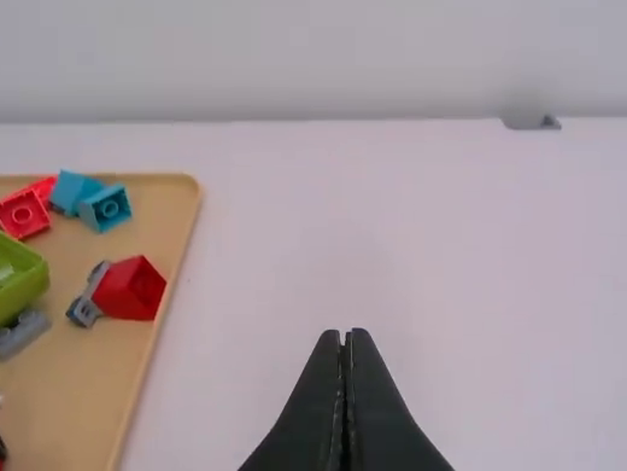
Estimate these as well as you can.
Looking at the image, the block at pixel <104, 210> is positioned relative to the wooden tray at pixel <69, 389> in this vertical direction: up.
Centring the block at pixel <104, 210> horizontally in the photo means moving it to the right.
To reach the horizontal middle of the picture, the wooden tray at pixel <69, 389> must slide right.
